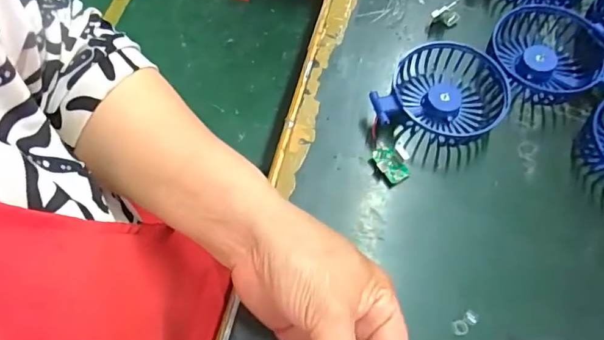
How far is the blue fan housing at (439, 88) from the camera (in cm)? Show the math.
Edge pixels: (369, 95), (510, 95)
Physical size ~ 11.7 cm
Size in the image = 510 - 369 = 141 px
Focal length ~ 470 px
Depth = focal length * physical size / size in the image = 470 * 11.7 / 141 = 39.0 cm
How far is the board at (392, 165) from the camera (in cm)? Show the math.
Edge pixels: (375, 148), (404, 180)
Physical size ~ 3.4 cm
Size in the image = sqrt((404 - 375)**2 + (180 - 148)**2) = 43 px
Depth = focal length * physical size / size in the image = 470 * 3.4 / 43 = 37.2 cm
